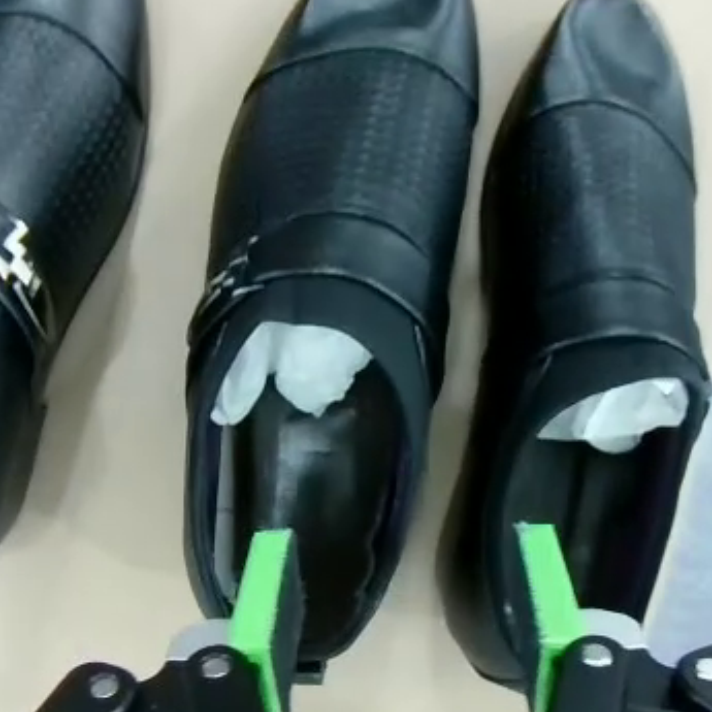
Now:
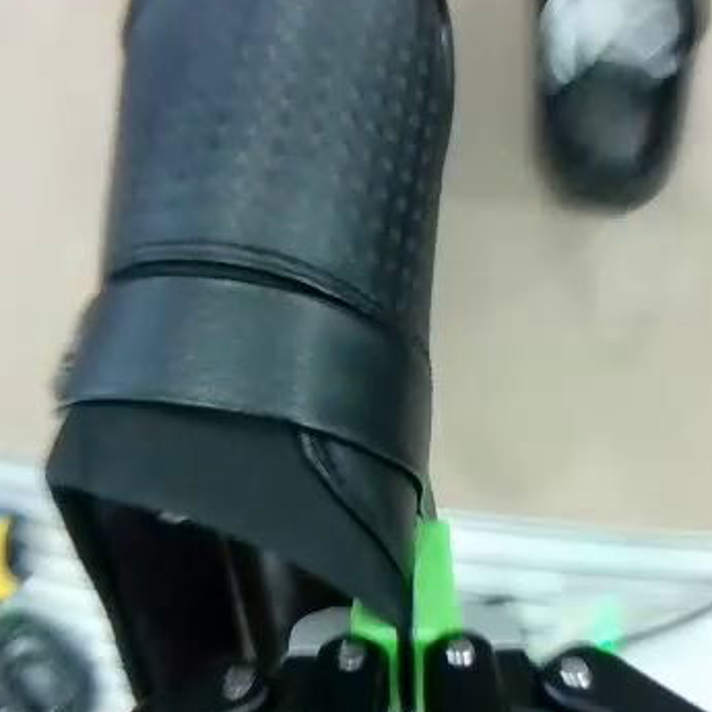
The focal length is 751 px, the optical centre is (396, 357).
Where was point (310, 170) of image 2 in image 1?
moved
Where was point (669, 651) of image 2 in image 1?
out of view
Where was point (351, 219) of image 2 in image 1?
moved
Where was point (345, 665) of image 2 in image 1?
on the gripper
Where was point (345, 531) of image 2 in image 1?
moved
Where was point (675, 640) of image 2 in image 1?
out of view
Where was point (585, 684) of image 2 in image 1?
on the gripper
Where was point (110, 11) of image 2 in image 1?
out of view
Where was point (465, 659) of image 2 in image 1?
on the gripper
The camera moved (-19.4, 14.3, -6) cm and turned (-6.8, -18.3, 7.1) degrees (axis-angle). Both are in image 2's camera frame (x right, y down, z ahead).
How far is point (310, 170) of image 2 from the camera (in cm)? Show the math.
In image 1: it moved, so can't triangulate
Estimated depth ≈ 12.4 cm
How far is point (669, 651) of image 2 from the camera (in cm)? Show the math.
In image 1: out of view, so can't triangulate
Estimated depth ≈ 53.3 cm
